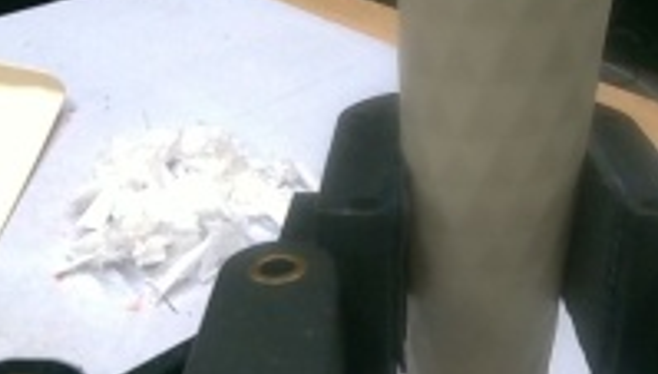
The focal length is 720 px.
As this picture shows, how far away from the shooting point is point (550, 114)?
0.079 meters

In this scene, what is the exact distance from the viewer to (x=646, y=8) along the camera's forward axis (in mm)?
1865

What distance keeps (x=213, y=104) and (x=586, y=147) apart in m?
0.426

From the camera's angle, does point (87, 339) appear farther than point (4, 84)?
No

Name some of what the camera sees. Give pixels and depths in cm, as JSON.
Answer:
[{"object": "brush", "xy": [510, 71], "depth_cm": 7.5}, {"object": "scraps", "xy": [176, 200], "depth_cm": 40.6}]

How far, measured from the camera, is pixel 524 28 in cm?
7.2

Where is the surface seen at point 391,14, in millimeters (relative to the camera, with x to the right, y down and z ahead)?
(60, -162, 666)

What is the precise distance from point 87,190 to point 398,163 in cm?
35.5

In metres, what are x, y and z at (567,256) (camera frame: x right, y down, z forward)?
(0.032, 0.009, 0.093)

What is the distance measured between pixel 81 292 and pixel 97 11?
0.353m

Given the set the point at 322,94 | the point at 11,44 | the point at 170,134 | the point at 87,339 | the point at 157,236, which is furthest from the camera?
the point at 11,44

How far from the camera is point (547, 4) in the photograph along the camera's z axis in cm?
7.1

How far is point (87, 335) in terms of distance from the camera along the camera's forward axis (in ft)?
1.077

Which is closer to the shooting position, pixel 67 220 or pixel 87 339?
pixel 87 339

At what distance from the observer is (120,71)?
0.536 m

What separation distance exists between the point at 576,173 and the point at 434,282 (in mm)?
23

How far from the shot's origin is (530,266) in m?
0.090

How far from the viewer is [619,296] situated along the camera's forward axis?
7.7 centimetres
